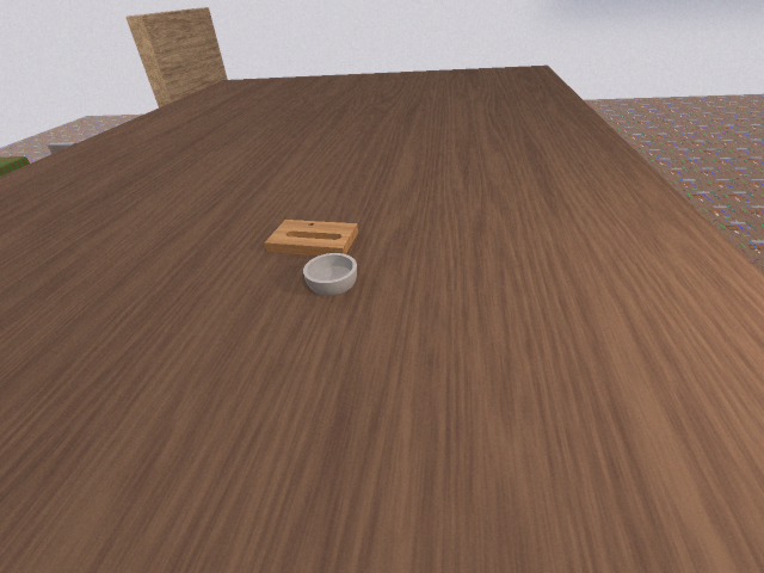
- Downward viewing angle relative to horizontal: 36 degrees
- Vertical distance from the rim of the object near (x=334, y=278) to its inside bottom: 12 millimeters
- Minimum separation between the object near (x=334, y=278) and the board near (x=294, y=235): 17 millimeters
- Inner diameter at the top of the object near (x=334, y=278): 44 millimeters
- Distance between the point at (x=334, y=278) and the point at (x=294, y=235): 102 millimeters
